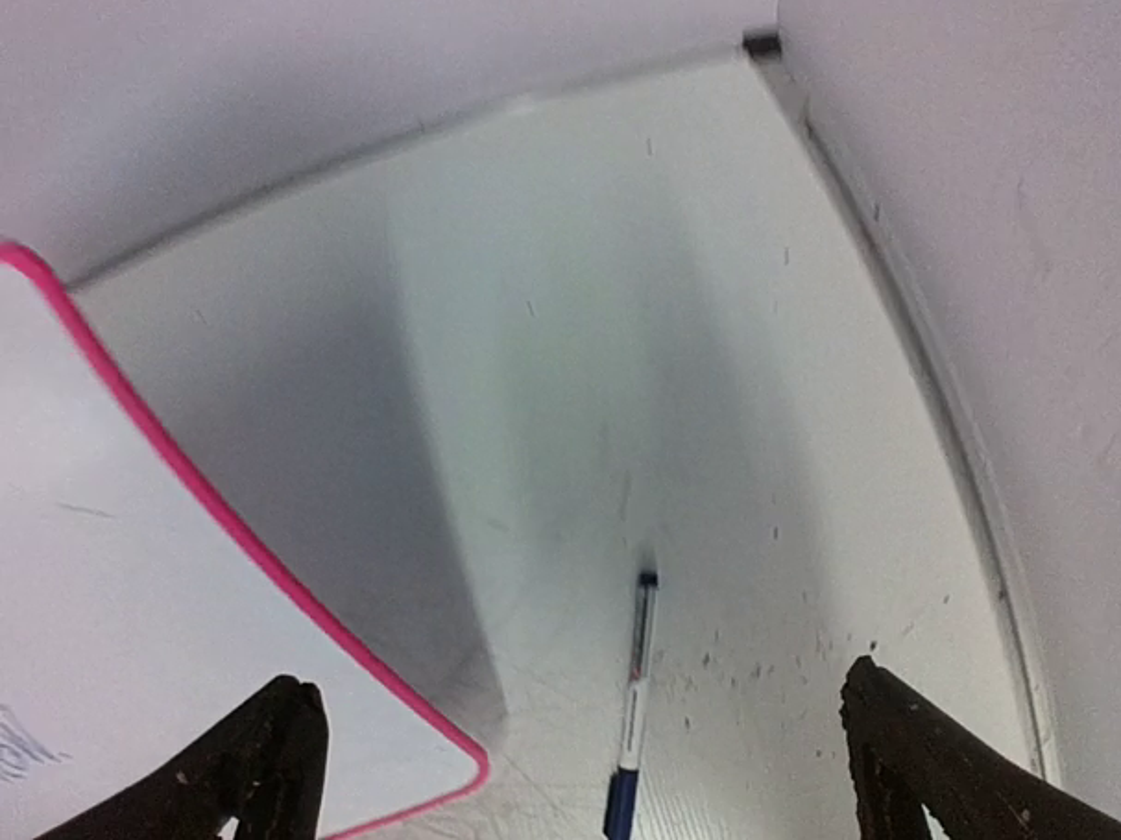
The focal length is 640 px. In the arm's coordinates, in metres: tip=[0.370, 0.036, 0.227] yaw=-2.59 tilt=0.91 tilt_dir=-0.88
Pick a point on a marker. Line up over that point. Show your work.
Marker: at (621, 792)
Where the gripper would land: (660, 685)
Offset right in the picture ≈ -0.022 m
Offset up in the picture ≈ -0.058 m
Picture right, in the arm's axes = (cos(yaw), sin(yaw)) = (cos(-2.59), sin(-2.59)) = (-0.852, -0.524)
Picture up, in the arm's axes = (-sin(yaw), cos(yaw)) = (0.524, -0.852)
Move = offset right × picture right + offset up × picture up = -0.022 × (-0.852, -0.524) + (-0.058) × (0.524, -0.852) = (-0.012, 0.061) m
Target = tip + move = (0.370, 0.036) + (-0.012, 0.061) = (0.358, 0.097) m
Length of the move = √((-0.012)² + 0.061²) = 0.062 m
Already lined up (within 0.02 m)? 0.062 ≥ 0.02, so no
